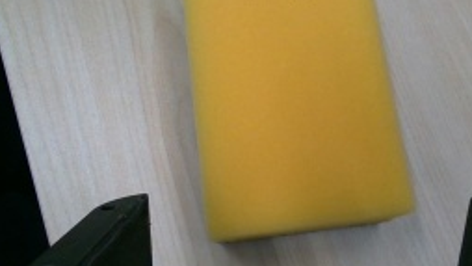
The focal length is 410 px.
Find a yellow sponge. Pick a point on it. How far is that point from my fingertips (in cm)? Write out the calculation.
Where the fingertips would meet: at (297, 209), depth ≈ 11.2 cm
Yellow sponge: at (301, 155), depth ≈ 13.3 cm
Forward = object depth - fingertip depth = 13.3 - 11.2 = 2.1 cm
Right of the fingertips ≈ 0.3 cm
Down from the fingertips ≈ -1.6 cm
Total distance = sqrt(forward^2 + right^2 + down^2) = sqrt(2.1^2 + 0.3^2 + (-1.6)^2) = 2.7 cm
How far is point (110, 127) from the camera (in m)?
0.168
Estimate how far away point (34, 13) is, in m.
0.175
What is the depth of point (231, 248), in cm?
16.2
